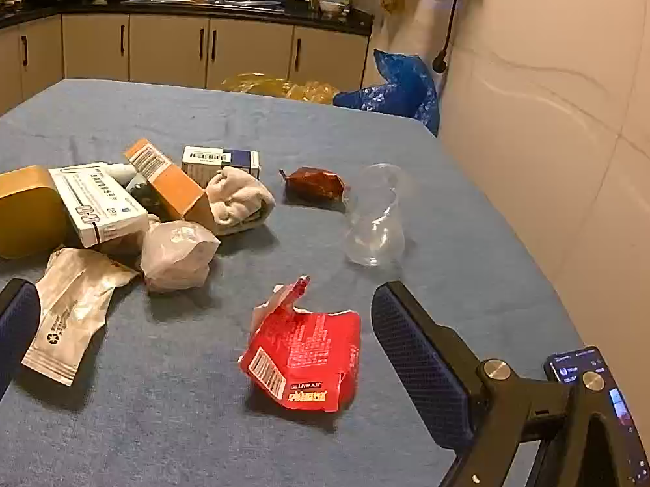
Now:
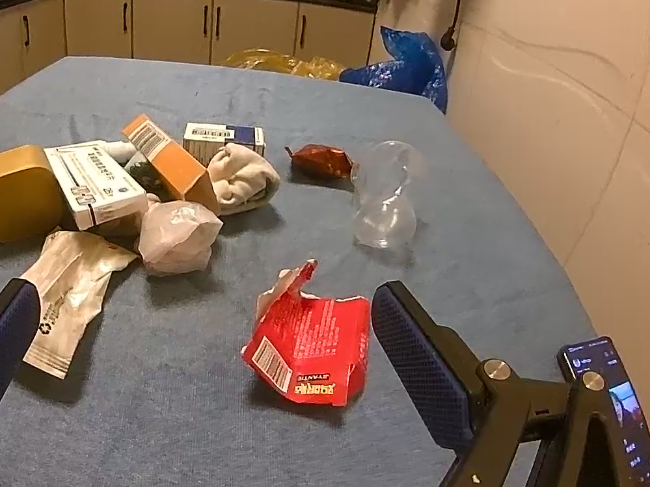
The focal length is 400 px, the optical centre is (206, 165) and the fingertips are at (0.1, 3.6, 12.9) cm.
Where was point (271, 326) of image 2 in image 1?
[266, 337]
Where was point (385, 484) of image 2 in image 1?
[377, 484]
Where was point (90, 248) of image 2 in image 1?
[94, 264]
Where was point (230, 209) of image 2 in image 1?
[227, 229]
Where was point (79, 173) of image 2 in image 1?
[83, 193]
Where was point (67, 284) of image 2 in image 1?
[73, 298]
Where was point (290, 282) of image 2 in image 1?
[284, 297]
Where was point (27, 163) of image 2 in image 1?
[33, 183]
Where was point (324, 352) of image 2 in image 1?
[316, 361]
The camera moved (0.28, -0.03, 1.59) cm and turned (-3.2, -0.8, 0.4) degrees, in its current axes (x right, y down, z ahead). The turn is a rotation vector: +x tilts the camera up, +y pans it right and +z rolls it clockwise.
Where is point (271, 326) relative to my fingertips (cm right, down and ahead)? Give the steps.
In image 1: (266, 337)
Lens distortion: too large to triangulate
Depth ~ 20.0 cm
Right of the camera ~ 3.5 cm
Down from the camera ~ 8.6 cm
From the fingertips = (right, down, depth) - fingertips = (3.5, 8.6, 20.0) - (0.1, 3.6, 12.9) = (3.4, 5.0, 7.1) cm
Between the fingers? no
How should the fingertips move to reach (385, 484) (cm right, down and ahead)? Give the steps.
In image 1: (377, 484)
Lens distortion: noticeable, but triangulation still works here
Corrected for the turn = (377, 484) rotated by (3.2, 0.8, -0.4) degrees = (378, 450)
Disparity in y = 450 - 484 = -34 px
Pixels from centre = 450 - 165 = 285 px
Depth = (focal length * move down - pixels from centre * move ahead) / disparity = (400 * (-0.03) - 285 * 1.59) / (-34) = (-12 - 453.15) / (-34) = -465.15 / (-34) = 13.7 cm
Right of the camera ~ 9.0 cm
Down from the camera ~ 16.0 cm
From the fingertips = (right, down, depth) - fingertips = (9.0, 16.0, 13.7) - (0.1, 3.6, 12.9) = (8.9, 12.4, 0.8) cm
Between the fingers? no
